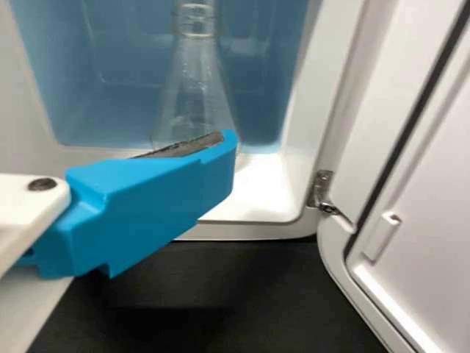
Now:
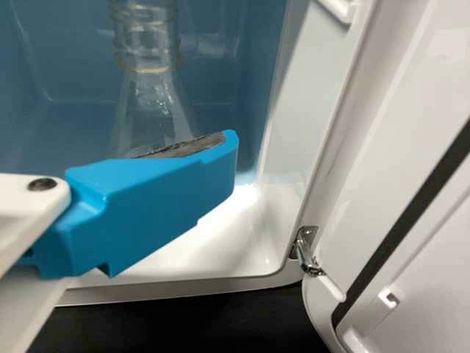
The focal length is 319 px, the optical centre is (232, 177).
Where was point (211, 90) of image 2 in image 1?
[242, 78]
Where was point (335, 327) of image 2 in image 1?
[345, 261]
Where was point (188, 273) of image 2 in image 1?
[217, 217]
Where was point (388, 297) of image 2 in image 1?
[391, 217]
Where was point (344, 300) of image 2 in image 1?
[354, 231]
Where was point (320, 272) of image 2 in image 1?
[333, 211]
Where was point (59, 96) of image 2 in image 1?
[112, 78]
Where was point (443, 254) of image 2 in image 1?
[435, 163]
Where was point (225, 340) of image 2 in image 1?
[247, 276]
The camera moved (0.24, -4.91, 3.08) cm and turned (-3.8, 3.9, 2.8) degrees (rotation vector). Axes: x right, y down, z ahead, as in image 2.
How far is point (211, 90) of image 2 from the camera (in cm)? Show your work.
Same point in image 1: (242, 78)
Lens distortion: small
Without the rotation = (242, 78) rotated by (3.8, -3.9, -2.8) degrees = (215, 54)
Parallax in y = 54 - 90 = -36 px
Pixels from centre = 54 - 177 = -123 px
Depth = (focal length · move down - pixels from centre · move ahead) / parallax = (319 · (-4.91) - (-123) · 3.08) / (-36) = (-1566.29 - (-378.84)) / (-36) = -1187.45 / (-36) = 33.0 cm
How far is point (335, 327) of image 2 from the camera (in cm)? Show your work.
Same point in image 1: (345, 261)
Lens distortion: small
Without the rotation = (345, 261) rotated by (3.8, -3.9, -2.8) degrees = (323, 232)
Parallax in y = 232 - 327 = -95 px
Pixels from centre = 232 - 177 = 55 px
Depth = (focal length · move down - pixels from centre · move ahead) / parallax = (319 · (-4.91) - 55 · 3.08) / (-95) = (-1566.29 - 169.4) / (-95) = -1735.69 / (-95) = 18.3 cm
